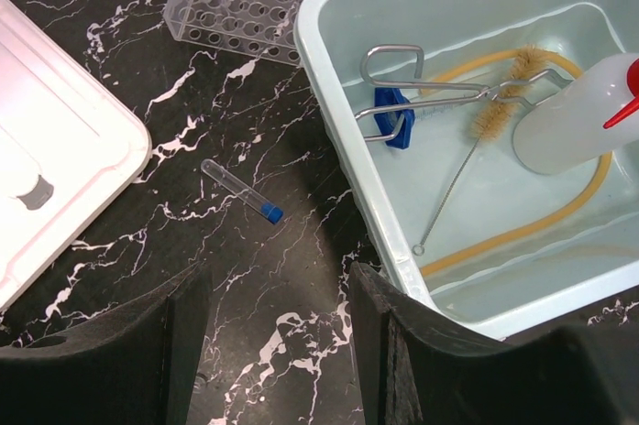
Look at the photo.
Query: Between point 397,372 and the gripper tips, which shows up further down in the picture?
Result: point 397,372
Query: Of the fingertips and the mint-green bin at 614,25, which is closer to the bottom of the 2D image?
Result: the fingertips
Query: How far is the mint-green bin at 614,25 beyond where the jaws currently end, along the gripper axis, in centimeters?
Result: 25.4cm
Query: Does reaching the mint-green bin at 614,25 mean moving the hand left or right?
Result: right
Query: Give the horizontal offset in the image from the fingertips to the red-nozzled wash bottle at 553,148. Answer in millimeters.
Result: right: 212mm
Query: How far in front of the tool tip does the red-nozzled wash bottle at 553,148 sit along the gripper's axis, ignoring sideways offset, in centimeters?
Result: 16.1cm
